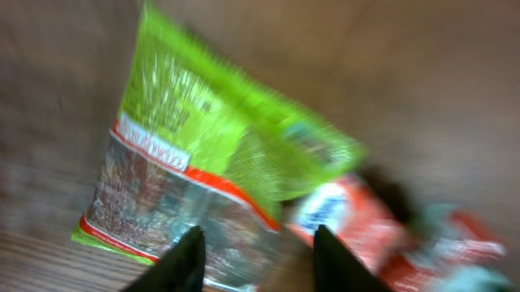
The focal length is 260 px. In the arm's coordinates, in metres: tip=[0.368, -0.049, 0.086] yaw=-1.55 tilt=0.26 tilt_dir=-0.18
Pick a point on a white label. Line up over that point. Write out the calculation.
White label: pixel (143, 140)
Where the gripper would land: (254, 191)
Gap right in the image ~ -0.061 m
Gap up in the image ~ 0.025 m
Image right, in the arm's axes = (cos(yaw), sin(yaw)) = (cos(-1.55), sin(-1.55)) = (0.021, -1.000)
Image up, in the arm's axes = (-sin(yaw), cos(yaw)) = (1.000, 0.021)
Move = gap right * image right + gap up * image up = -0.061 * (0.021, -1.000) + 0.025 * (1.000, 0.021) = (0.024, 0.062) m
New position = tip + move = (0.368, -0.049) + (0.024, 0.062) = (0.392, 0.013) m
Length of the move = sqrt(0.024**2 + 0.062**2) = 0.066 m
Lined up before the move (within 0.02 m)? 0.066 >= 0.02, so no
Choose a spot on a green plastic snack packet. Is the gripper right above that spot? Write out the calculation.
Green plastic snack packet: pixel (221, 150)
Where the gripper would land: (254, 191)
Gap right in the image ~ -0.018 m
Gap up in the image ~ 0.021 m
Image right, in the arm's axes = (cos(yaw), sin(yaw)) = (cos(-1.55), sin(-1.55)) = (0.021, -1.000)
Image up, in the arm's axes = (-sin(yaw), cos(yaw)) = (1.000, 0.021)
Move = gap right * image right + gap up * image up = -0.018 * (0.021, -1.000) + 0.021 * (1.000, 0.021) = (0.021, 0.018) m
New position = tip + move = (0.368, -0.049) + (0.021, 0.018) = (0.389, -0.031) m
Length of the move = sqrt(0.021**2 + 0.018**2) = 0.028 m
Lined up (within 0.02 m)? 0.028 >= 0.02, so no
